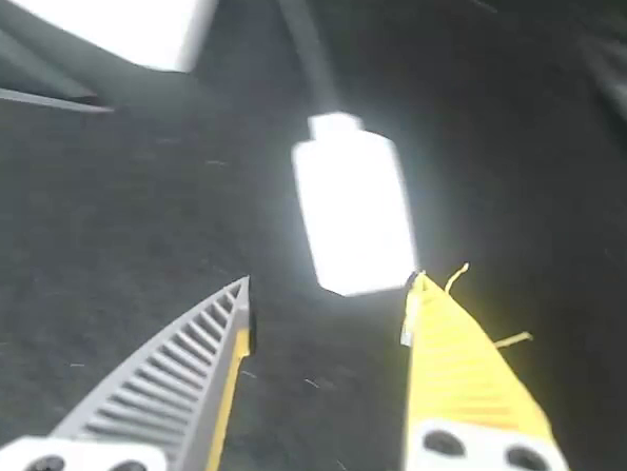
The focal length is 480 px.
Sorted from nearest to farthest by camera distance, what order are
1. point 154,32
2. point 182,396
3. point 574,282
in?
point 182,396 < point 154,32 < point 574,282

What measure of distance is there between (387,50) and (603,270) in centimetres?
11.4

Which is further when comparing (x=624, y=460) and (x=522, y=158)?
(x=624, y=460)

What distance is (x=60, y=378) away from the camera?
0.617 ft

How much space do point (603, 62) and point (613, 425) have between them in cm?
14.0

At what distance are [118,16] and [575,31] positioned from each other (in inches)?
6.00

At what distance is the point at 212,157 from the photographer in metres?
0.168

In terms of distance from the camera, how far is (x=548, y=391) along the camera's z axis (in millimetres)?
192

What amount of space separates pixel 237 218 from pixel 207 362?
84 millimetres

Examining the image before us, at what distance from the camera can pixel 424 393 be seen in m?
0.088

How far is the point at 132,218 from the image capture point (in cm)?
17.3

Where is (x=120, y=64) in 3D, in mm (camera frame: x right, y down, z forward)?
(-65, -57, 160)

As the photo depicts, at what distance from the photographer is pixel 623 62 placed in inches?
6.47

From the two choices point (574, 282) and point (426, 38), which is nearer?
point (426, 38)

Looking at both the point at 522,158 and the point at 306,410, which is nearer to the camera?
the point at 522,158

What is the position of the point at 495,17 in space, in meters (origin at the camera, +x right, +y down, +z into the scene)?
(0.061, -0.073, 0.160)

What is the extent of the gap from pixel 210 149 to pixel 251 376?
0.292ft

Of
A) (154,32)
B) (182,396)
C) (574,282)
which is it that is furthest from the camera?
(574,282)

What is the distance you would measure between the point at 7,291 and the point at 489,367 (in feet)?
0.560

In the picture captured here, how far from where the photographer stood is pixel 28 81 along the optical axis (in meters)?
0.160

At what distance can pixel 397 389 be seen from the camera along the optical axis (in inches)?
7.55

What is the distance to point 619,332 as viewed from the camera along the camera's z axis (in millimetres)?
187

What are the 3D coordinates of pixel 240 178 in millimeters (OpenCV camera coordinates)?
(-26, -20, 170)
